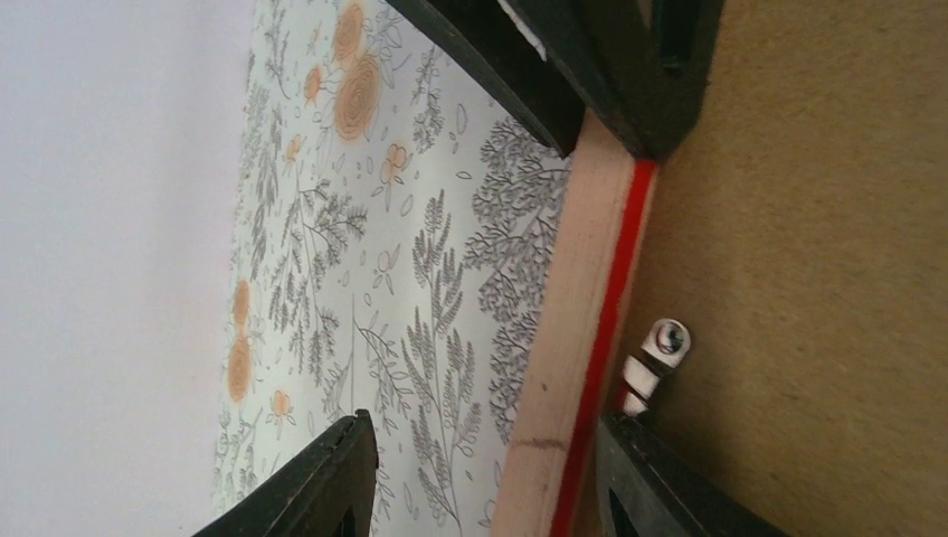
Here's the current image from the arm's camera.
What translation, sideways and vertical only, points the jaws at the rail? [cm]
2 centimetres to the right, then 2 centimetres up
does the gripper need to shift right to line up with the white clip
yep
